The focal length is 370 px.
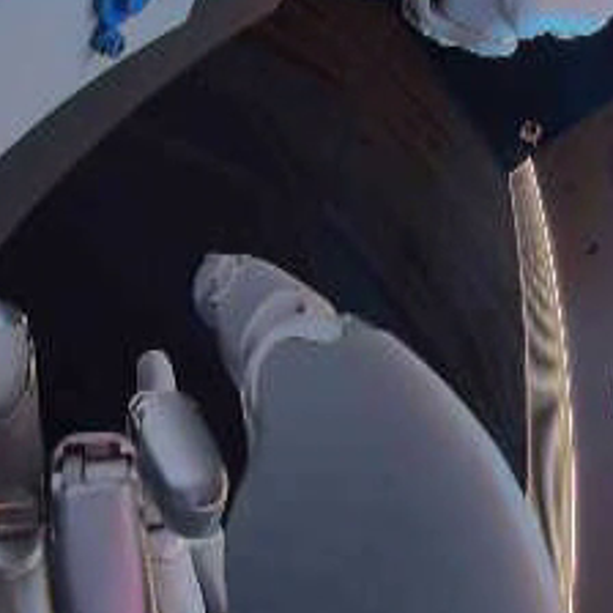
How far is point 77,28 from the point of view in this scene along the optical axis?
0.209 m

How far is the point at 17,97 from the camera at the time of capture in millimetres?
188

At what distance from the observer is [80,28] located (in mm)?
212

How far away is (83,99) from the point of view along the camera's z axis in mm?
295

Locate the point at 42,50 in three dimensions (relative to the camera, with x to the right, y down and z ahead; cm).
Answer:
(-15.8, -14.2, 18.6)

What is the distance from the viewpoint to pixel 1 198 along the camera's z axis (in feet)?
0.784

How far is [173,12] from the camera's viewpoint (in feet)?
1.087

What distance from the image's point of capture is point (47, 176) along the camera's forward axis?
300 mm

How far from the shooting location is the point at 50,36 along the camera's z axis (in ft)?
0.611

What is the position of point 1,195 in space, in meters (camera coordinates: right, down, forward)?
(-0.238, -0.087, 0.237)

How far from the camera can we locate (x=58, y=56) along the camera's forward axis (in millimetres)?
207
